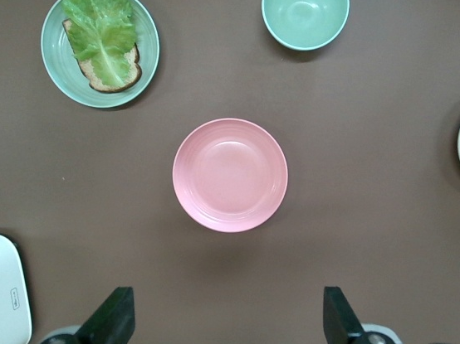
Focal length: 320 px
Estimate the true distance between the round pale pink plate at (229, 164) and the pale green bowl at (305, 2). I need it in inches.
The real-world distance between the round pale pink plate at (229, 164) and the pale green bowl at (305, 2) is approximately 11.7 inches.
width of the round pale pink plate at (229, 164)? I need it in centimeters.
The physical width of the round pale pink plate at (229, 164) comes out to 19.6 centimeters.
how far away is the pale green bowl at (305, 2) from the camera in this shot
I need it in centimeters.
Relative to the camera, the pale green bowl at (305, 2) sits at a depth of 52.7 centimeters.
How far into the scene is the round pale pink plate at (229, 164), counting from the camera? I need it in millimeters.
The range from the camera to the round pale pink plate at (229, 164) is 570 millimeters.
